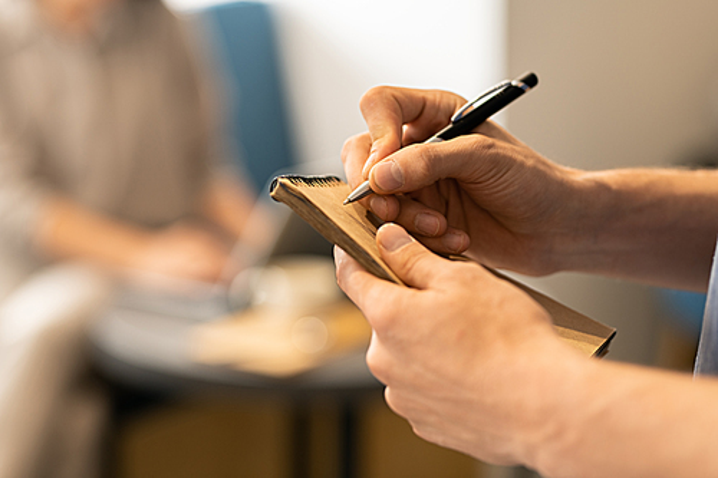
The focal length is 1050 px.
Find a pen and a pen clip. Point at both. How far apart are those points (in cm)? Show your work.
Pen: pixel (470, 116), depth ≈ 54.0 cm
Pen clip: pixel (478, 101), depth ≈ 54.3 cm
Difference in the image plane ≈ 1.0 cm
Depth difference = 54.3 - 54.0 = 0.3 cm
Distance = √(difference in the image plane² + depth difference²) = √(1.0² + 0.3²) = 1.0 cm
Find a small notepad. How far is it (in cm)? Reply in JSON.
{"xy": [365, 250], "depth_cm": 45.5}
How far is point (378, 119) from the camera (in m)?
0.531
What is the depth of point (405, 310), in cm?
42.1
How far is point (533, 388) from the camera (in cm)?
38.7
